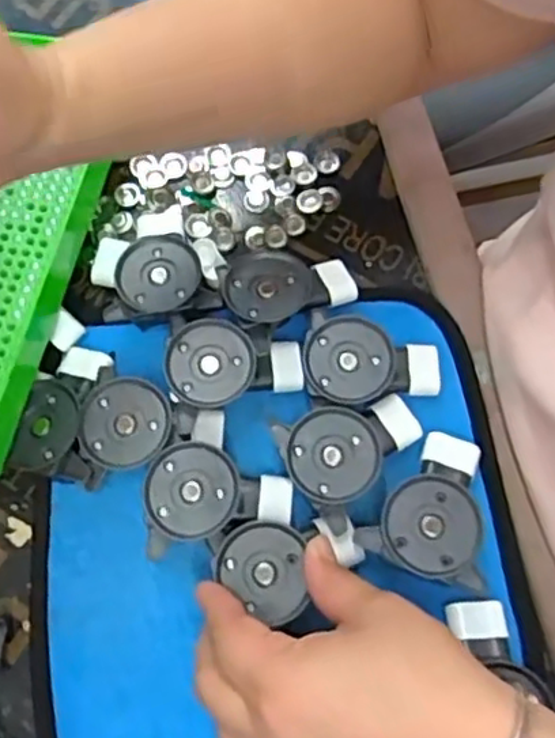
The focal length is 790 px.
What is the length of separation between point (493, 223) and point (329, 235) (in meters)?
0.517

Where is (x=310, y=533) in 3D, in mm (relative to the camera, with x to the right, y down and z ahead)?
(15, 74, 370)

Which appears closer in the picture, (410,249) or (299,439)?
(299,439)

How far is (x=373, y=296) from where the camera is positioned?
0.410 meters

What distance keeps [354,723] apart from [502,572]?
0.392 ft

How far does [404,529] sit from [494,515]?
0.154ft

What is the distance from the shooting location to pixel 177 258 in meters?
0.395

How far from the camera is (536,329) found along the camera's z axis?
13.95 inches

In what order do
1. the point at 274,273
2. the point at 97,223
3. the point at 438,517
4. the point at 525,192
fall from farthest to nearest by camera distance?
the point at 525,192 > the point at 97,223 > the point at 274,273 > the point at 438,517

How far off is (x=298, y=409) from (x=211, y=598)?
0.101 metres

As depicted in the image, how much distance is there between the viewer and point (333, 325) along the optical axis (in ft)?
1.253

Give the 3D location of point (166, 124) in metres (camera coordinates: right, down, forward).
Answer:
(-0.043, -0.095, 0.297)

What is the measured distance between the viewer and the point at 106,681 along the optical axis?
36.3 centimetres

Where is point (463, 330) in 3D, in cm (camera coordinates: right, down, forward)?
(9.4, -2.0, 40.1)

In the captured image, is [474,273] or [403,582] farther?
[474,273]

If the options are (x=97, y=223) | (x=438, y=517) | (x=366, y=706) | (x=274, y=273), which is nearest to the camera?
(x=366, y=706)

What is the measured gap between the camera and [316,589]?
0.331 metres

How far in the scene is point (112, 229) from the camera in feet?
1.422

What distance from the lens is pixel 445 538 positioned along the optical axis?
0.351 m

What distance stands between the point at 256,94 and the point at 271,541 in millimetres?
192

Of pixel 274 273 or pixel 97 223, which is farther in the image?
pixel 97 223

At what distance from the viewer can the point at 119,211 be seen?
436mm

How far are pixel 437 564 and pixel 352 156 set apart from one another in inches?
8.89
